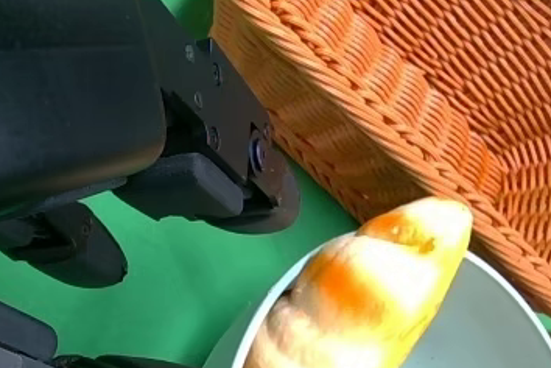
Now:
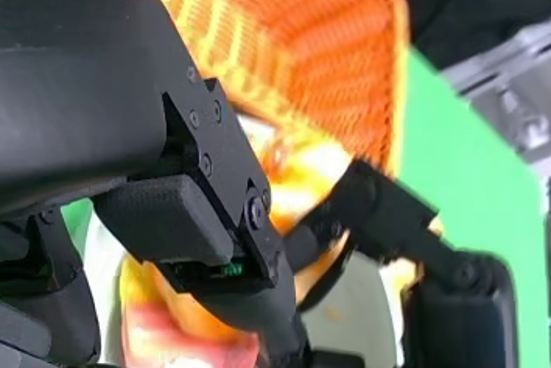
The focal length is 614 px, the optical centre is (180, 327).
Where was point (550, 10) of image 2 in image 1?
out of view
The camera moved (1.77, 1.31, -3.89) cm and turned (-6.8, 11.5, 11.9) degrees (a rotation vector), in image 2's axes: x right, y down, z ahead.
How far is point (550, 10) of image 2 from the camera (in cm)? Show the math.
In image 1: out of view, so can't triangulate
Depth ≈ 93.3 cm
